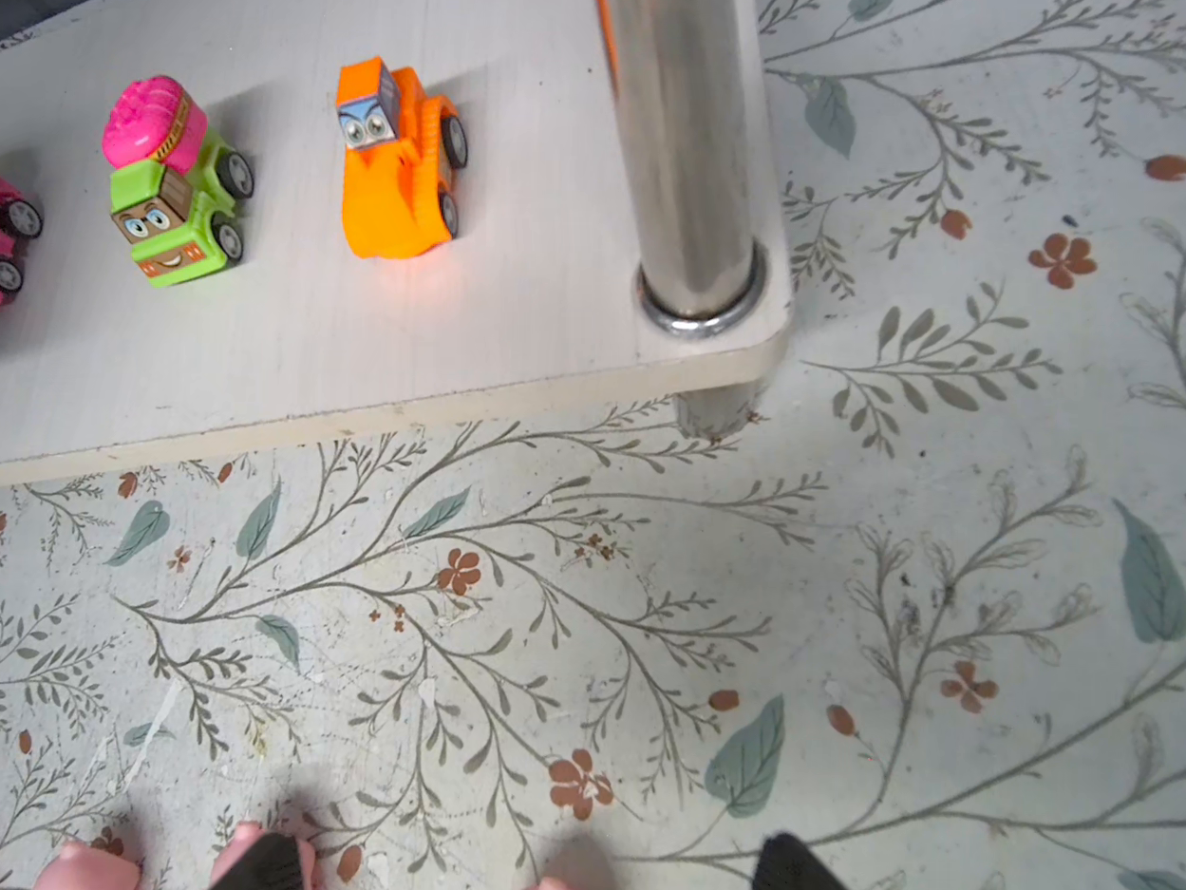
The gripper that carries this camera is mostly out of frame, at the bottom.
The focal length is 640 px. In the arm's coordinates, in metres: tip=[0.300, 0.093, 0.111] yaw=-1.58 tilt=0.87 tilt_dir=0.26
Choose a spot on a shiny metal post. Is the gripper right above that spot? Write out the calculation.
Shiny metal post: pixel (687, 125)
Where the gripper would land: (627, 814)
Offset right in the picture ≈ 0.035 m
Offset up in the picture ≈ 0.102 m
Picture right, in the arm's axes = (cos(yaw), sin(yaw)) = (cos(-1.58), sin(-1.58)) = (-0.009, -1.000)
Picture up, in the arm's axes = (-sin(yaw), cos(yaw)) = (1.000, -0.009)
Move = offset right × picture right + offset up × picture up = 0.035 × (-0.009, -1.000) + 0.102 × (1.000, -0.009) = (0.102, -0.036) m
New position = tip + move = (0.300, 0.093) + (0.102, -0.036) = (0.402, 0.057) m
Length of the move = √(0.102² + (-0.036)²) = 0.108 m
Lined up (within 0.02 m)? 0.108 ≥ 0.02, so no
